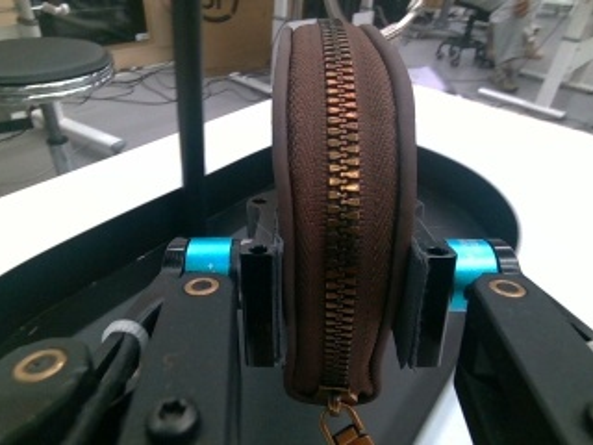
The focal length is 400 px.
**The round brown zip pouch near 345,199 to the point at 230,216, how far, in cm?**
It comes to 16.8 centimeters.

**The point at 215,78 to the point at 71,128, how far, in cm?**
It comes to 102.1 centimeters.

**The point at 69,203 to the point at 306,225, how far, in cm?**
It comes to 24.3 centimeters.

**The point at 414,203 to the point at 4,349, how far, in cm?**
It comes to 16.7 centimeters.

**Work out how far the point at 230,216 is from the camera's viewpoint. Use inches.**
I'd say 9.5 inches.

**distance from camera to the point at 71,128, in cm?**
157.5 centimeters, roughly.

